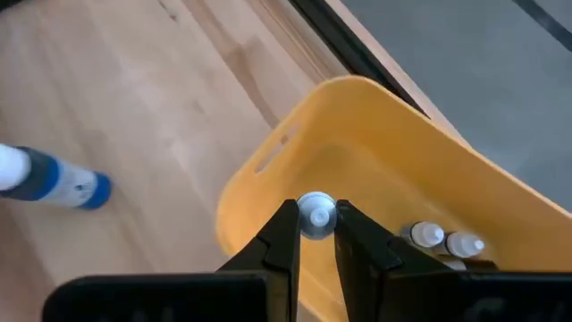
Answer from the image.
Input: where is the white cap at [427, 233] relative to the yellow bin at [366, 152] in camera left/right, up/down, forward/back terms? (in centimetres) Roughly is fine.
Output: Right by 3 cm, down by 6 cm and back by 5 cm
Input: Is the white cap at [427, 233] small enough across to fit between gripper fingers set to 5.7 cm? (yes/no)
Output: Yes
